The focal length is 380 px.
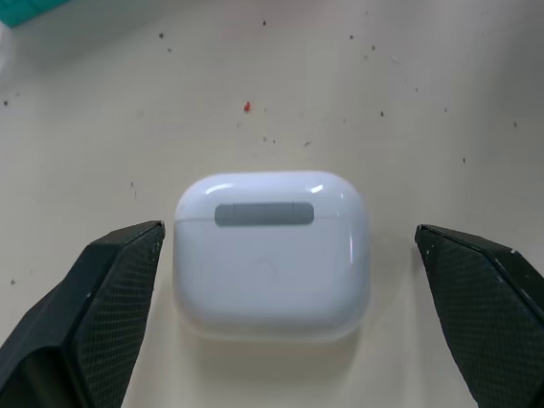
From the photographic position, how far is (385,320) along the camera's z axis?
98mm

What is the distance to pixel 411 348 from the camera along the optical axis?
0.318 feet

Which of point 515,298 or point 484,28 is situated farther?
point 484,28

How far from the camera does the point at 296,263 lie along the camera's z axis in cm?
9.1

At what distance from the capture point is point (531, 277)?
0.067 m

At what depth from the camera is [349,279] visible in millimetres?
90

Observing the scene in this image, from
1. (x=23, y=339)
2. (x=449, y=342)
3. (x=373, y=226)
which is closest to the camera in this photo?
(x=23, y=339)

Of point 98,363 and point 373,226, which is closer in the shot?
point 98,363

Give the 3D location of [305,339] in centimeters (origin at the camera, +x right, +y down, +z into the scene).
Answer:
(0.8, 3.3, 9.1)

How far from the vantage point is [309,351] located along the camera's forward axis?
98 mm

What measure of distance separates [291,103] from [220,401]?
0.091m

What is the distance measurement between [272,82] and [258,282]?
0.068 meters

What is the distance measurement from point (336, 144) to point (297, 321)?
0.178 ft

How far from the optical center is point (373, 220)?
104mm

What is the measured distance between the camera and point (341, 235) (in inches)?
3.62

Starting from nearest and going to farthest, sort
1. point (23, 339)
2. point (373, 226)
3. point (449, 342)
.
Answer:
point (23, 339) < point (449, 342) < point (373, 226)

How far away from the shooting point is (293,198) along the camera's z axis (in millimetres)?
95

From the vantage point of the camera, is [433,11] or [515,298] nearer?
[515,298]

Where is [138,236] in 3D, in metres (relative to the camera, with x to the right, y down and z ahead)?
(-0.030, 0.007, 0.082)

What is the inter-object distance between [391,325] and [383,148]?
5.0 centimetres

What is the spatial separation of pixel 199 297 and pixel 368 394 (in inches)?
1.98

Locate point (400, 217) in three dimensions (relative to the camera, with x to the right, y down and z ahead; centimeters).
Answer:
(3.5, 0.4, 10.4)

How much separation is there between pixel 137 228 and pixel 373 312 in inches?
2.53
